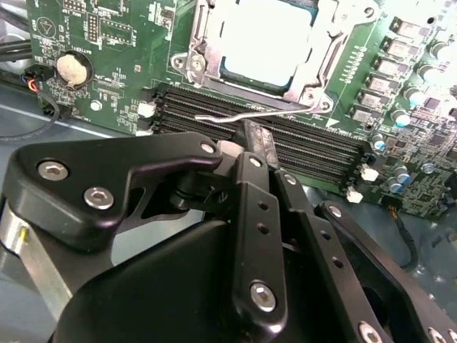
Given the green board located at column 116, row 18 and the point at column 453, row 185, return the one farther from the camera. the point at column 453, row 185
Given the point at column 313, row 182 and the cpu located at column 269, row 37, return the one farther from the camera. the point at column 313, row 182
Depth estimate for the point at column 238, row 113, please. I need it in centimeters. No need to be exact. 21 cm
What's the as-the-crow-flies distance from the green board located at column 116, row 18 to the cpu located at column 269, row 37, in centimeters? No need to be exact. 9 cm
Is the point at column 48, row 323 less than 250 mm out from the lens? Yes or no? yes
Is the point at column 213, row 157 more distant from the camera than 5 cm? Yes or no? yes
